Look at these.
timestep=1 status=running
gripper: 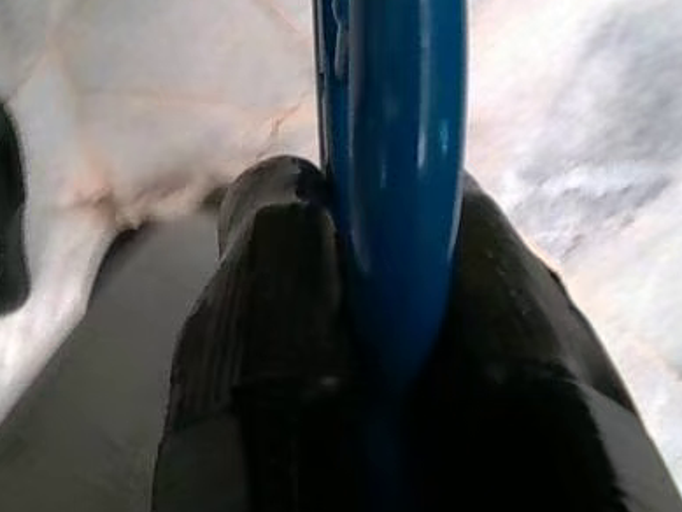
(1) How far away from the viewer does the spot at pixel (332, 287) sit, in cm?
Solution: Roughly 6.4 centimeters
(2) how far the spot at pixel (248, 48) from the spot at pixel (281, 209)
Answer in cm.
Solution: Roughly 53.2 centimeters
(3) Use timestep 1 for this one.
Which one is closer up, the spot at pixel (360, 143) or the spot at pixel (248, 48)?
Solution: The spot at pixel (360, 143)
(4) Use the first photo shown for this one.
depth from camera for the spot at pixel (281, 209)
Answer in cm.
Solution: Roughly 7.3 centimeters
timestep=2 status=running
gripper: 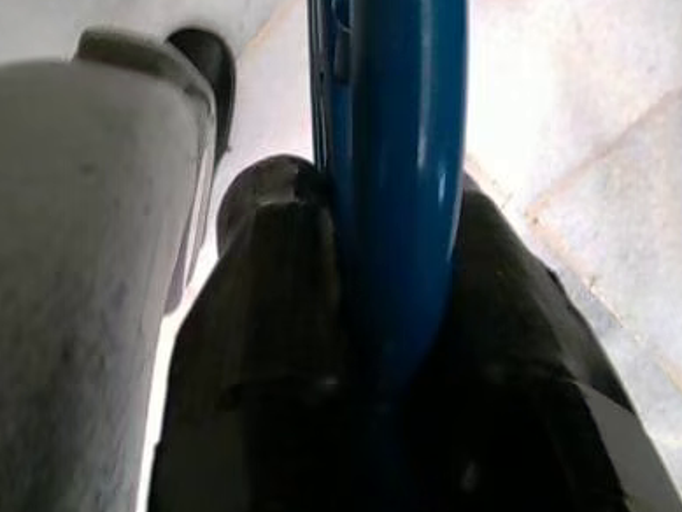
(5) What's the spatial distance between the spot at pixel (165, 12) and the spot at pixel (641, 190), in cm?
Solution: Roughly 42.7 centimeters
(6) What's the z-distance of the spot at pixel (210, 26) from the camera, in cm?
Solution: Roughly 54.9 centimeters
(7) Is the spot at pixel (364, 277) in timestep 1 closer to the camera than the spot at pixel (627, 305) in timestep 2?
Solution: Yep
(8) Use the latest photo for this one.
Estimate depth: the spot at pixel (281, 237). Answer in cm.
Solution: Roughly 7.1 centimeters
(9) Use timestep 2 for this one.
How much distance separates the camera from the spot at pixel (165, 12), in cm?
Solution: Roughly 54.1 centimeters
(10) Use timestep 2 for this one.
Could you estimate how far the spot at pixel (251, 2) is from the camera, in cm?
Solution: Roughly 54.8 centimeters
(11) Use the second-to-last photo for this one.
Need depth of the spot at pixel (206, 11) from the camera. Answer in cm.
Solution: Roughly 56.5 centimeters
